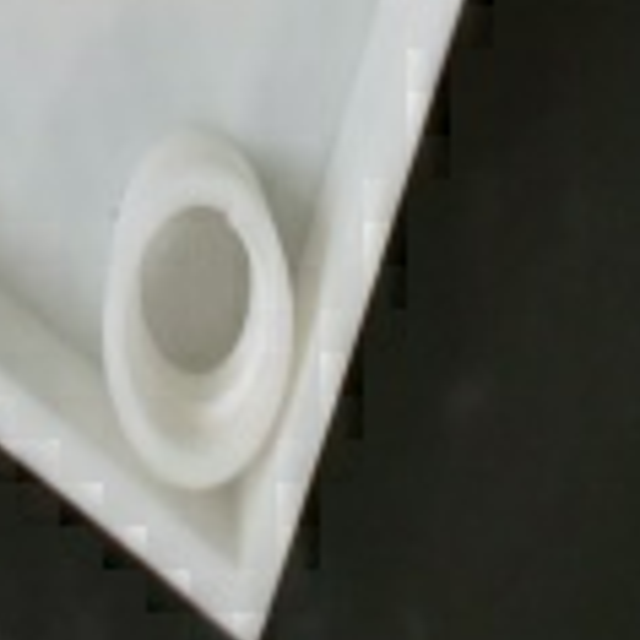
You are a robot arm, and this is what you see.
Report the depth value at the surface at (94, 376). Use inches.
6.7 inches.

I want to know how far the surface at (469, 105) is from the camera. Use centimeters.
18.2 centimeters.

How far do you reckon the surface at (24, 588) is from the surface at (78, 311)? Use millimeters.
35 millimeters.

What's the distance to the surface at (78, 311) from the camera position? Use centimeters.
16.9 centimeters.

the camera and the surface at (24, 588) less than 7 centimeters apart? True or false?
False.

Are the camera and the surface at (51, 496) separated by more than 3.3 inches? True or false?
True.

